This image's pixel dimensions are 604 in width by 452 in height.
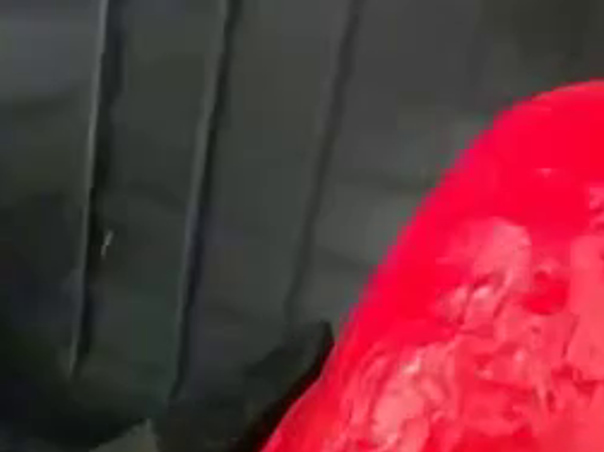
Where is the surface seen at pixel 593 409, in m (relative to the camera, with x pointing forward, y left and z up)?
(0.056, -0.022, -0.014)

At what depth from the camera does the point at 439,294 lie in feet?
0.219

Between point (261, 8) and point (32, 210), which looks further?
point (32, 210)

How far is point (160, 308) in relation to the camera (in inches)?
9.14

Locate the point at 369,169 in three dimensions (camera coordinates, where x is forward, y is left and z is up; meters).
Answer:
(0.202, -0.018, 0.014)

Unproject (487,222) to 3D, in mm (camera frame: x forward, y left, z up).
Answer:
(69, -17, 0)

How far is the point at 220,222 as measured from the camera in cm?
21.8

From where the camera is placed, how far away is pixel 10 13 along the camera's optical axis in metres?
0.212

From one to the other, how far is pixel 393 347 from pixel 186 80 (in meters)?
0.152

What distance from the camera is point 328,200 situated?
0.208 metres

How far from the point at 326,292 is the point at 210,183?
0.042 metres

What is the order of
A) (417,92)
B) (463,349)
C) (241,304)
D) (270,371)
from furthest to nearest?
1. (241,304)
2. (417,92)
3. (270,371)
4. (463,349)

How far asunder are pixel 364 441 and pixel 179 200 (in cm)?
16.3

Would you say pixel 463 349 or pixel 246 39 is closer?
pixel 463 349

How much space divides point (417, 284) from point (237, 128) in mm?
143

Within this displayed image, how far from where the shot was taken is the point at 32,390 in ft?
0.825

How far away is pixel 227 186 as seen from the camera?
0.700 feet

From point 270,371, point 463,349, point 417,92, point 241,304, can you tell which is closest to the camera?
point 463,349

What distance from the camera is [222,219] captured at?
21.8 cm

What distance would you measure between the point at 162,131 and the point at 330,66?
0.048 metres

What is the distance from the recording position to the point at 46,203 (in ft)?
0.751

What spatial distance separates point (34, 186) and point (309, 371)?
0.158 meters

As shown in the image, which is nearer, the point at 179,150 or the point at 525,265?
the point at 525,265
